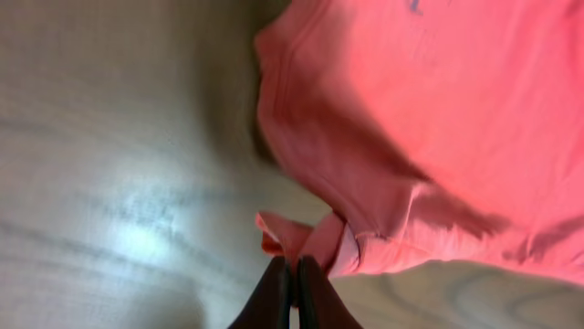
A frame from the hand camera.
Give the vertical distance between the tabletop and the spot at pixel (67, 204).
0.000 metres.
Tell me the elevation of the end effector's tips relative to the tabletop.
0.134 metres.
